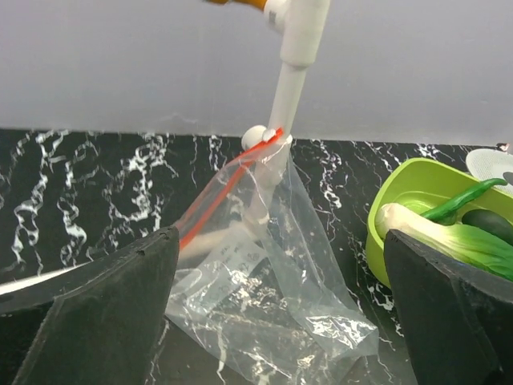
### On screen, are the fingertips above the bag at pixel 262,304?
Yes.

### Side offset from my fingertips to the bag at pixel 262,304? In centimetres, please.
2.6cm to the left.

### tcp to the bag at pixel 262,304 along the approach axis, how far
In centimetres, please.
Around 8.7cm.

